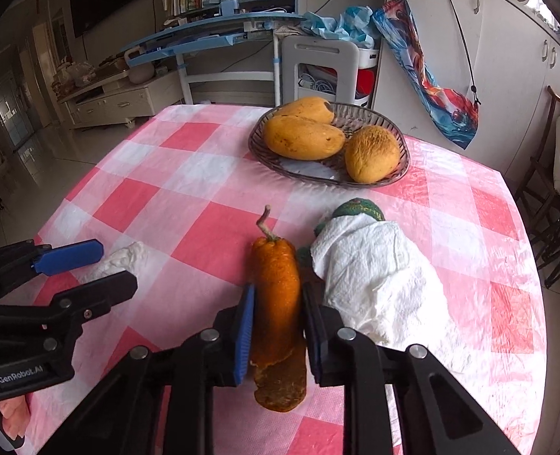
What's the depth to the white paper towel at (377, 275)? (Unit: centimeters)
10.0
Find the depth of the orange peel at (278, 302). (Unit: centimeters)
10.3
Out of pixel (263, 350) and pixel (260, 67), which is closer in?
pixel (263, 350)
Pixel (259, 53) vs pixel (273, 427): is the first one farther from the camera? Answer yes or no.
Yes
